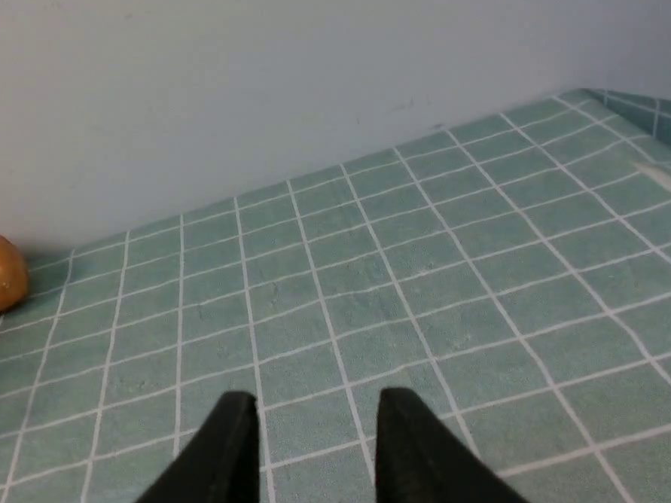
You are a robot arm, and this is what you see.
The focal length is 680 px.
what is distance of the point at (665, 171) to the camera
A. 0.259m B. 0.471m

B. 0.471m

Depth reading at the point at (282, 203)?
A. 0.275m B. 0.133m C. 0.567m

C. 0.567m

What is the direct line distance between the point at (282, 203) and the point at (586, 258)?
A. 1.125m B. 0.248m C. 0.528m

B. 0.248m

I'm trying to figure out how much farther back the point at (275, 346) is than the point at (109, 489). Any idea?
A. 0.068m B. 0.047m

A. 0.068m

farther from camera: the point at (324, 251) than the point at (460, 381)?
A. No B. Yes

B. Yes

